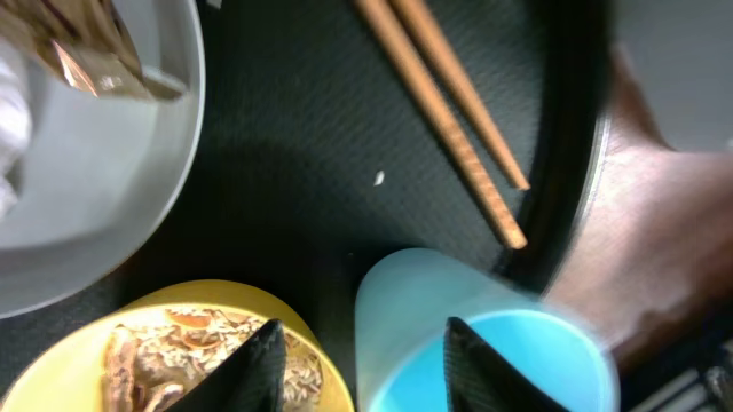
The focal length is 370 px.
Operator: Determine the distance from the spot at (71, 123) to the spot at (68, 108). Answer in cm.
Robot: 0.6 centimeters
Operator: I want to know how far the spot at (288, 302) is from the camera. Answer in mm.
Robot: 178 millimeters
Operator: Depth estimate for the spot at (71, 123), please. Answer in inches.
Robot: 5.6 inches
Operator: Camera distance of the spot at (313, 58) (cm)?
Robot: 15.5 centimeters
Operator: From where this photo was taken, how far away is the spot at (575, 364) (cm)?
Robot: 11.8 centimeters
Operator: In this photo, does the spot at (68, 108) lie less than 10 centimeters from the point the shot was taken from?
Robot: no
